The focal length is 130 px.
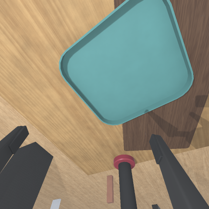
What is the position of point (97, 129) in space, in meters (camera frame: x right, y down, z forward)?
(-0.024, 0.089, 0.450)

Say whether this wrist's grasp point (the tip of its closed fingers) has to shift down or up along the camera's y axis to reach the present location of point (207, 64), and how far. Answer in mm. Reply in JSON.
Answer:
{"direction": "up", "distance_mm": 119}

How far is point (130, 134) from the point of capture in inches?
18.00

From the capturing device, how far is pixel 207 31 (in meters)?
0.28

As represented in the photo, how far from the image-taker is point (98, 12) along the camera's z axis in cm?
26.2

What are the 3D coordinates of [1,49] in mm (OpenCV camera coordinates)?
(-254, -137, 306)

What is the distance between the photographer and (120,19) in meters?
0.27

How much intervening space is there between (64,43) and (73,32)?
0.03 meters

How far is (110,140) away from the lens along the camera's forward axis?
481 mm

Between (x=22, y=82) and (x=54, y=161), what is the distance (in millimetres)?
1700

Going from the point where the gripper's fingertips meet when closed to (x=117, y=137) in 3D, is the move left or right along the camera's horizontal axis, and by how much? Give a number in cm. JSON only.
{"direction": "right", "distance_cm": 5.8}

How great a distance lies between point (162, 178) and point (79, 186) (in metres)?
1.34

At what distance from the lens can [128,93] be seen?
1.187 feet

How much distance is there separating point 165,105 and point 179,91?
2.17 inches

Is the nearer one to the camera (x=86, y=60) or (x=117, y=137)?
(x=86, y=60)

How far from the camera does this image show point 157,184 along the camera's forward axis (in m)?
1.99

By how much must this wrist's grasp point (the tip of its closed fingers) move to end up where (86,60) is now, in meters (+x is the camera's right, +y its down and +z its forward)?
(-0.032, -0.132, 0.216)

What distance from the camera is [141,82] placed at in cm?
34.2

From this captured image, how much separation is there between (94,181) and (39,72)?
214.9 cm

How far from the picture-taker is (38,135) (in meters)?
1.46

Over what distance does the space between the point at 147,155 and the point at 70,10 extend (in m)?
0.54

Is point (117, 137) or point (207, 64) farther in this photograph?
point (117, 137)

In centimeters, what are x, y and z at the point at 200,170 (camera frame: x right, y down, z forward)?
(129.9, 90.0, 175.5)
